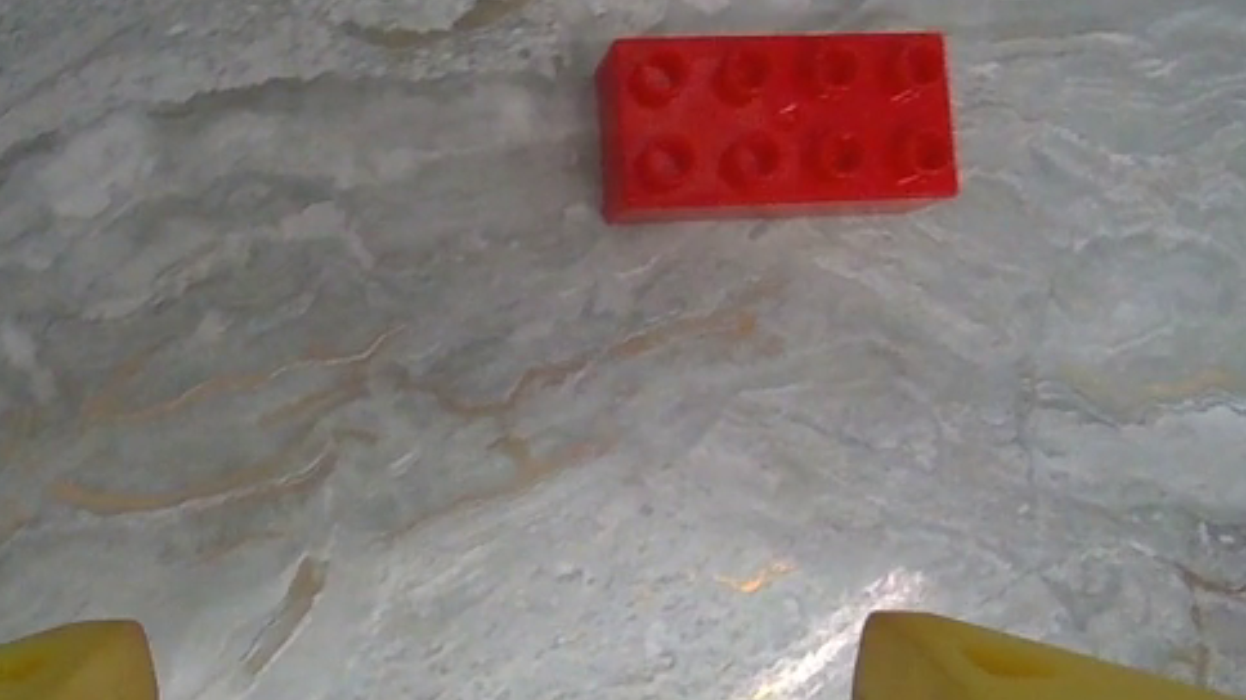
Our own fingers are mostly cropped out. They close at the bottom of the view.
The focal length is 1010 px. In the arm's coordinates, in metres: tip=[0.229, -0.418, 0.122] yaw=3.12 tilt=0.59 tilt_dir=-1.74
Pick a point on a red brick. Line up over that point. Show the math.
Red brick: pixel (773, 129)
Where the gripper would land: (448, 553)
Error right in the picture ≈ 0.058 m
Error up in the picture ≈ 0.078 m
Picture right, in the arm's axes = (cos(yaw), sin(yaw)) = (cos(3.12), sin(3.12)) = (-1.000, 0.022)
Picture up, in the arm's axes = (-sin(yaw), cos(yaw)) = (-0.022, -1.000)
Move = error right * picture right + error up * picture up = 0.058 * (-1.000, 0.022) + 0.078 * (-0.022, -1.000) = (-0.060, -0.077) m
Goal = tip + move = (0.229, -0.418) + (-0.060, -0.077) = (0.169, -0.495) m
Distance to move = sqrt((-0.060)^2 + (-0.077)^2) = 0.098 m
Already lined up (within 0.02 m)? 0.098 >= 0.02, so no
